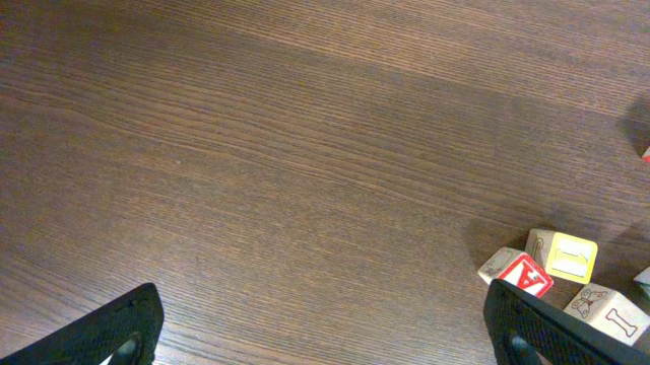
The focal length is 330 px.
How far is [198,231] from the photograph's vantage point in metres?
0.27

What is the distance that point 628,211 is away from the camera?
0.26 m

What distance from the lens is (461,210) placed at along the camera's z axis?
0.26 m

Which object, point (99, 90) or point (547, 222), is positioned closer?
point (547, 222)

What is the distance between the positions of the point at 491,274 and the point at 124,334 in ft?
0.77

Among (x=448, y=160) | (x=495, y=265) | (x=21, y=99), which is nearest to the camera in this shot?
(x=495, y=265)

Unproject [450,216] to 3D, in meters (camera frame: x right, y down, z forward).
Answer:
(0.100, 0.026, 0.264)

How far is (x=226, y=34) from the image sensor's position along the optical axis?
285mm

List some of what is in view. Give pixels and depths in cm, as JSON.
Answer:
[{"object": "yellow-faced cube", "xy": [571, 257], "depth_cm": 22.7}]

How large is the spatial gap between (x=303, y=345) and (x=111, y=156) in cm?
22.7

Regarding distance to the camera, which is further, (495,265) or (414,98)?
(414,98)

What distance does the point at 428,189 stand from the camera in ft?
0.87

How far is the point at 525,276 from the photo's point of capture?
22.7cm

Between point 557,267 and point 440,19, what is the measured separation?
0.698 feet

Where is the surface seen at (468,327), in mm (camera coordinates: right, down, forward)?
(112, 113, 257)

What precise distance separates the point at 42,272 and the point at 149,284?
0.894 feet

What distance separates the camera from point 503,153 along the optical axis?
26.5cm

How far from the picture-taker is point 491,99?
269 millimetres
